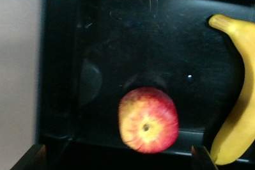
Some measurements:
The lateral shift required before the jaws line up with the apple at x=148, y=120 is 1.0 inches to the right.
Along the gripper's pointing direction, the apple at x=148, y=120 lies ahead of the fingertips by 3.9 inches.
